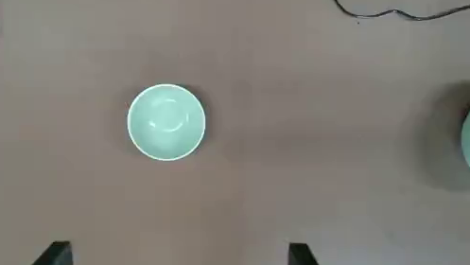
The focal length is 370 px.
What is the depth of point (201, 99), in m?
0.616
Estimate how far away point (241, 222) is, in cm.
66.2
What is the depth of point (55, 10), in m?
0.578
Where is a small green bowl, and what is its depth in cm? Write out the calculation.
Position in the image: (165, 117)
Edges: (128, 122), (205, 122)
Size in the image = 205 - 128 = 77 px
True size ~ 12.2 cm
Depth = focal length * true size / size in the image = 370 * 12.2 / 77 = 58.6 cm
